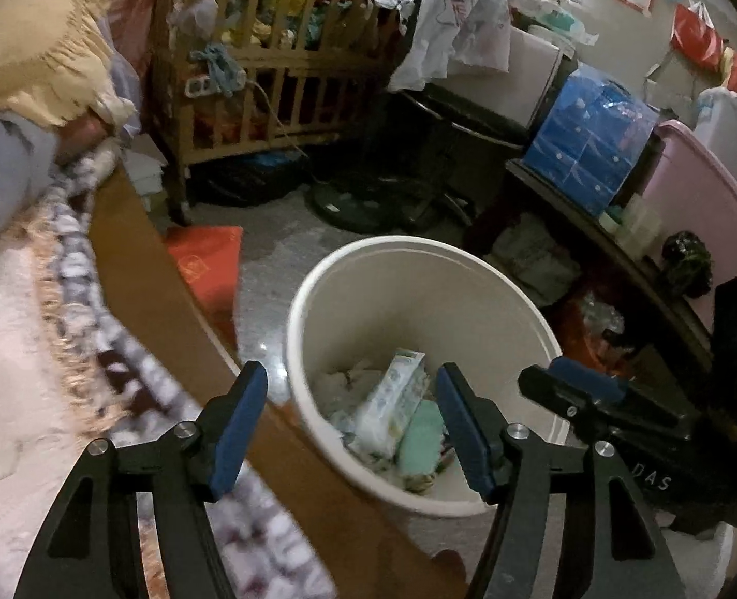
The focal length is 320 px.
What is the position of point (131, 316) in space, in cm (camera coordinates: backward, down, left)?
(-18.6, 1.3, 17.2)

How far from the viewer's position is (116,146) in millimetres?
276

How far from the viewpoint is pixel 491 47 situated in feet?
2.220

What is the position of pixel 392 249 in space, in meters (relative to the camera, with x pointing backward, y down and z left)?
(-0.319, -0.050, -0.024)

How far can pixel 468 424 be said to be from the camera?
0.279 ft

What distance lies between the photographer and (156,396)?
0.145 m

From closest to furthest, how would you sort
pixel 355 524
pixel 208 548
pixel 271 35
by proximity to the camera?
1. pixel 208 548
2. pixel 355 524
3. pixel 271 35

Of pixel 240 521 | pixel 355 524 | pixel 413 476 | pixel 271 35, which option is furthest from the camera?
pixel 271 35

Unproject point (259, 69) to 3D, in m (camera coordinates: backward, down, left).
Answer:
(-0.684, -0.647, 0.298)

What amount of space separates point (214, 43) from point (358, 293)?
754 millimetres

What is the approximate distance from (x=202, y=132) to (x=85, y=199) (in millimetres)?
665

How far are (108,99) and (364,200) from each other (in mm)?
983

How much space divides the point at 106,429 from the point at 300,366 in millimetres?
134

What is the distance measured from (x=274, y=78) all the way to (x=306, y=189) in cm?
48.9

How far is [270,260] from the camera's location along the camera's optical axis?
2.901 ft

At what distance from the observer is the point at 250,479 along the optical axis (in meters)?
0.139

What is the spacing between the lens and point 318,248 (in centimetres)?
97.5

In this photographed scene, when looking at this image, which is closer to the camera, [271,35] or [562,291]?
[271,35]

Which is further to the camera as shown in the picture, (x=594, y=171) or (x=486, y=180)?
(x=486, y=180)

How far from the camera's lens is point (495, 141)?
809 mm

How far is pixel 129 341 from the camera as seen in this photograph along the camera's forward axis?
156 mm

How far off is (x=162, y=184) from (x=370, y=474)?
102.4 centimetres

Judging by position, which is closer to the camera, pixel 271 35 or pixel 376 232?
pixel 271 35
